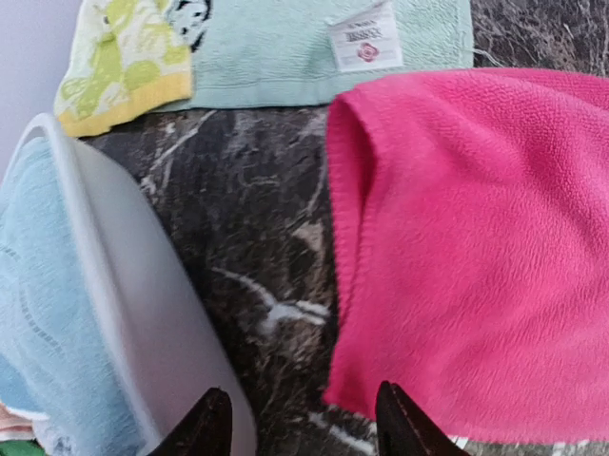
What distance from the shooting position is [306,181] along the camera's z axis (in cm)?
15.2

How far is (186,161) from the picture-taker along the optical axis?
190mm

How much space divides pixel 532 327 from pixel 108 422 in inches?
6.18

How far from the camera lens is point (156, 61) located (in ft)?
0.595

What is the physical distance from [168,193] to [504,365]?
0.655ft

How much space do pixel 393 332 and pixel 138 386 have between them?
93mm

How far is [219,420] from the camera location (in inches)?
3.09

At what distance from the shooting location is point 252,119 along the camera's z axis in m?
0.169

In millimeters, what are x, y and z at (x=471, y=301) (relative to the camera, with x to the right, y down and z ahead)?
(63, 26, 104)

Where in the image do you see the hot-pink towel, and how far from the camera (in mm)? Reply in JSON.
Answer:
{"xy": [476, 247], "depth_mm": 105}

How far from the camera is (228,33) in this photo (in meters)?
0.174

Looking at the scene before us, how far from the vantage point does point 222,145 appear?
0.178m

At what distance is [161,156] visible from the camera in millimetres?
202

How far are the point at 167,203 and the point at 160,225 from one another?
2.1 cm

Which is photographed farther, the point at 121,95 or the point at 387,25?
the point at 121,95

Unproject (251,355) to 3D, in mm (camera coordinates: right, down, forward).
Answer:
(-23, 66, 161)

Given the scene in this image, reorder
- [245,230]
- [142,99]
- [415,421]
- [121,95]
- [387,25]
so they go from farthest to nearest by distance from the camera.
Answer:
1. [121,95]
2. [142,99]
3. [245,230]
4. [387,25]
5. [415,421]

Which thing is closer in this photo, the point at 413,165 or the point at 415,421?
the point at 415,421
